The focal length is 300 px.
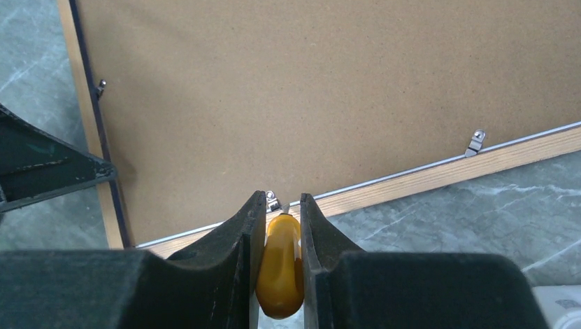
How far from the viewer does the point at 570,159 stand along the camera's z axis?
21.3cm

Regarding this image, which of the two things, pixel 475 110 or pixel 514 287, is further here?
pixel 475 110

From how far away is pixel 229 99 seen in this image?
10.56 inches

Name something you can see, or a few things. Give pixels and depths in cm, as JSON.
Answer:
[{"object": "small metal clip", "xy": [273, 201], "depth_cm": 25.5}, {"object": "yellow-handled screwdriver", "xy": [281, 268], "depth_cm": 10.4}]

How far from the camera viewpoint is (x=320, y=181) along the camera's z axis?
0.25 meters

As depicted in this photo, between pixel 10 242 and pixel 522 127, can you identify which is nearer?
pixel 522 127

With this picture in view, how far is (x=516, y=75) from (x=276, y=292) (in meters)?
0.24

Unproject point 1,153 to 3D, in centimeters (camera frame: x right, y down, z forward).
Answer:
(-20.3, -0.8, 21.4)

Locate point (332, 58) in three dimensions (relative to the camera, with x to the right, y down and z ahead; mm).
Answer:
(35, -88, 249)

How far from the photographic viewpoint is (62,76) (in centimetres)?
32.6

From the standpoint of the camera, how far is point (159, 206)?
0.28 m

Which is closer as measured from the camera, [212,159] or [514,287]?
[514,287]

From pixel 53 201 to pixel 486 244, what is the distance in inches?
16.26

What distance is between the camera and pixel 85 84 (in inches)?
12.02

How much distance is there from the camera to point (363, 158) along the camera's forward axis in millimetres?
240

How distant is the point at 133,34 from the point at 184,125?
116mm

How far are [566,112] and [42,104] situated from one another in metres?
0.48

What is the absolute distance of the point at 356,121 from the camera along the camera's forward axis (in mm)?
242
